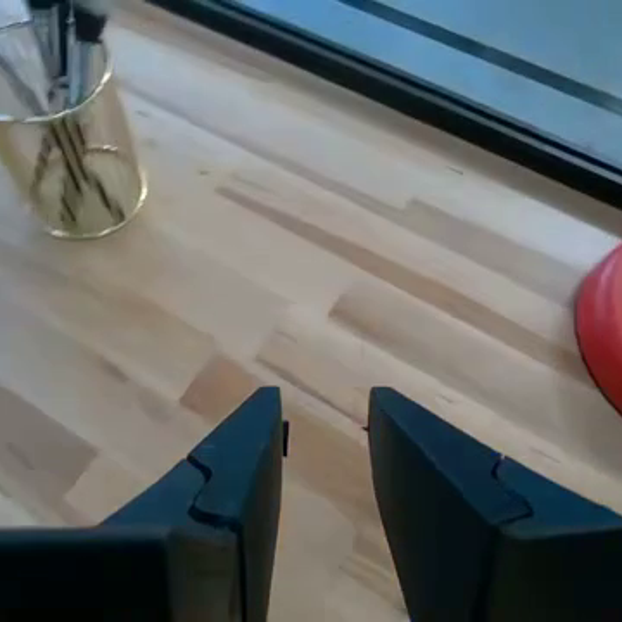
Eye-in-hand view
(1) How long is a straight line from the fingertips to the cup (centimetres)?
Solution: 25.4 cm.
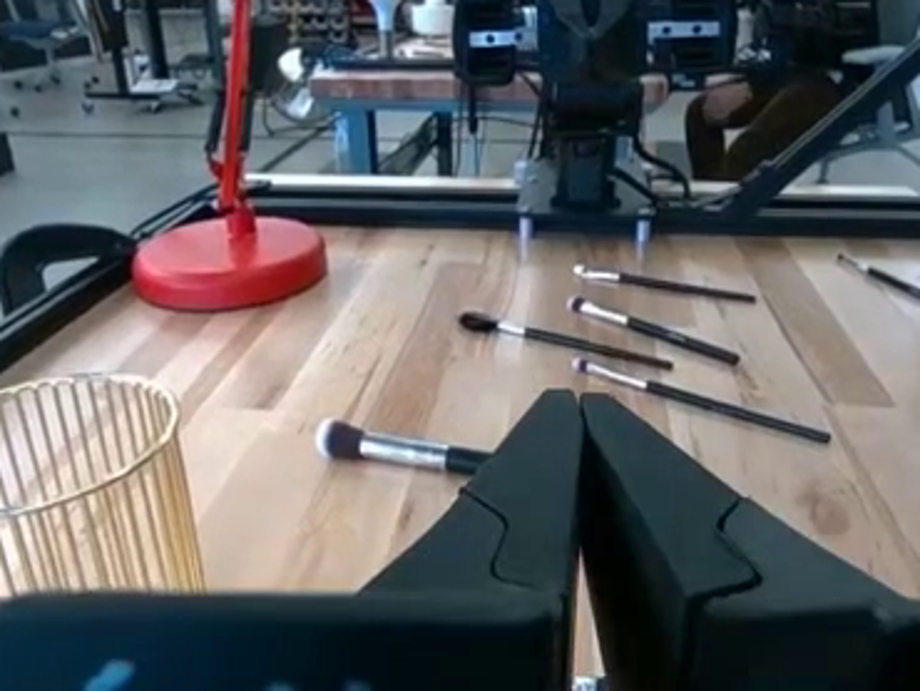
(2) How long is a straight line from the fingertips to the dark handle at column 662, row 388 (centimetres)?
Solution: 37.5 cm.
